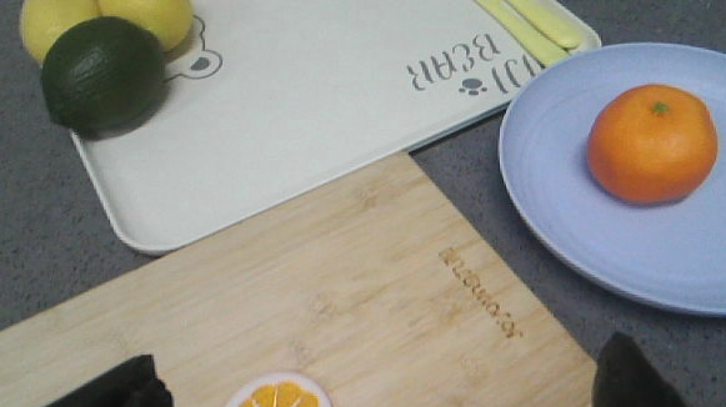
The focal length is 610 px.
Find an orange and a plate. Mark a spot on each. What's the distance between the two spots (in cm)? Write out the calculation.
Orange: at (652, 140), depth ≈ 35.6 cm
Plate: at (714, 252), depth ≈ 37.2 cm
Offset across the image ≈ 7.8 cm
Depth offset = 37.2 - 35.6 = 1.6 cm
Distance = sqrt(offset across the image^2 + depth offset^2) = sqrt(7.8^2 + 1.6^2) = 8.0 cm
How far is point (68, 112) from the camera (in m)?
0.408
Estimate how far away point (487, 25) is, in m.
0.503
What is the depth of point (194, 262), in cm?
36.3
